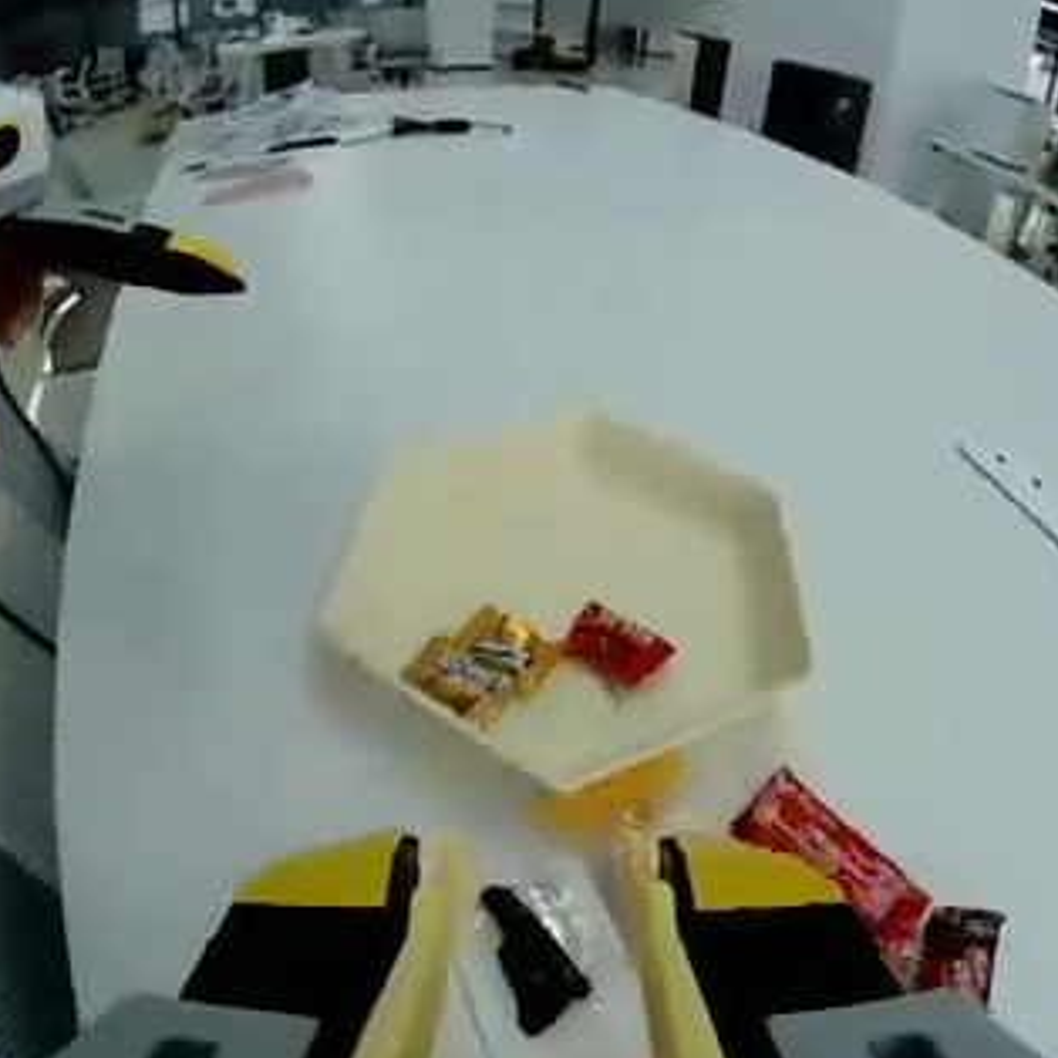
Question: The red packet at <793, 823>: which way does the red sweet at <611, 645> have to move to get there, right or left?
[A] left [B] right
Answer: [B]

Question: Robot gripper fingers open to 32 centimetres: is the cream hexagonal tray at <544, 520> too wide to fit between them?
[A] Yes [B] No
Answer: [B]

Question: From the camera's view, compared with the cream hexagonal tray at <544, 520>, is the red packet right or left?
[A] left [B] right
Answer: [B]

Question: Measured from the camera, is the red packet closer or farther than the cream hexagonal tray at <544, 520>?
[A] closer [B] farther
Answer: [A]

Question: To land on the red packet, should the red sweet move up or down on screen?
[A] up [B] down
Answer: [B]

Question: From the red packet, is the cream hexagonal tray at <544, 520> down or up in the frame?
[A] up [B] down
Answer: [A]

